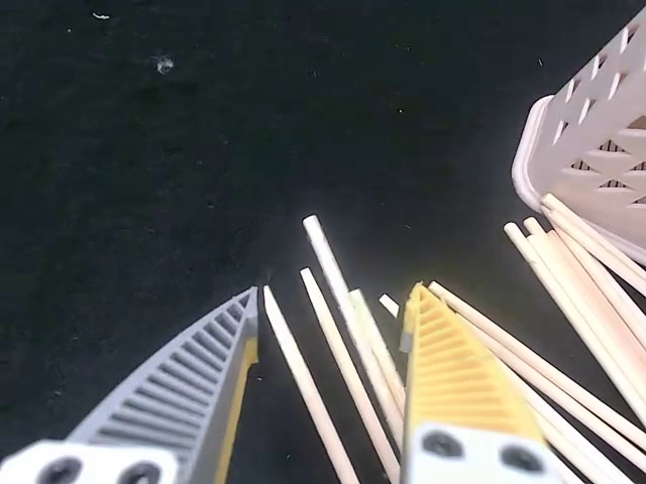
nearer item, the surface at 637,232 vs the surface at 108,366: surface at 108,366
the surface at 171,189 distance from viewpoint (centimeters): 18.9
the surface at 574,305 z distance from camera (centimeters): 20.0
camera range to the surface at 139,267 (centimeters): 17.6
